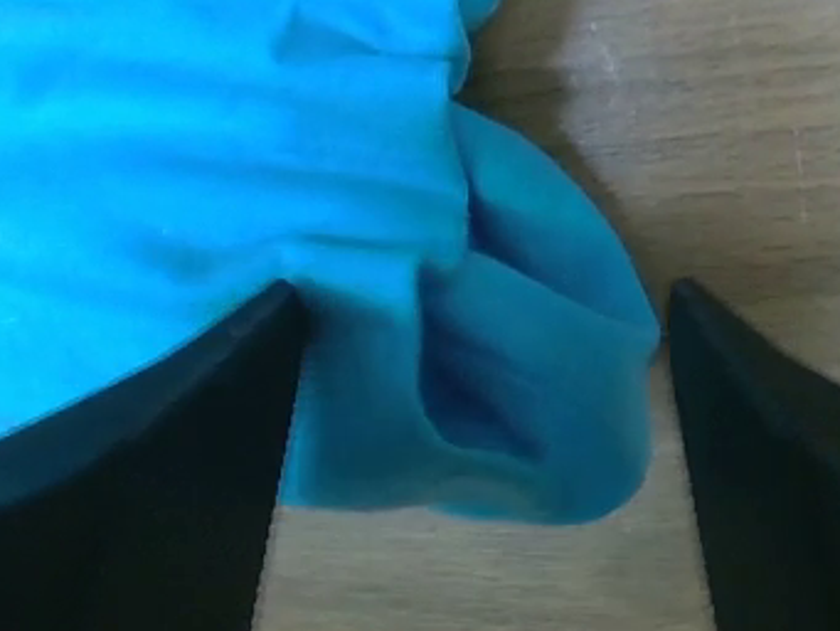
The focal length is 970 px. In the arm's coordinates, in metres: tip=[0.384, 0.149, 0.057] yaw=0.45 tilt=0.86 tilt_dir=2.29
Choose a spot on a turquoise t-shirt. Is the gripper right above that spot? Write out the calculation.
Turquoise t-shirt: at (94, 75)
Where the gripper would land: (479, 303)
Offset right in the image ≈ -0.060 m
Offset up in the image ≈ 0.036 m
Image right, in the arm's axes = (cos(yaw), sin(yaw)) = (cos(0.45), sin(0.45)) = (0.900, 0.435)
Image up, in the arm's axes = (-sin(yaw), cos(yaw)) = (-0.435, 0.900)
Move = offset right × image right + offset up × image up = -0.060 × (0.900, 0.435) + 0.036 × (-0.435, 0.900) = (-0.070, 0.006) m
Target = tip + move = (0.384, 0.149) + (-0.070, 0.006) = (0.314, 0.155) m
Length of the move = √((-0.070)² + 0.006²) = 0.070 m
Lined up (within 0.02 m)? 0.070 ≥ 0.02, so no
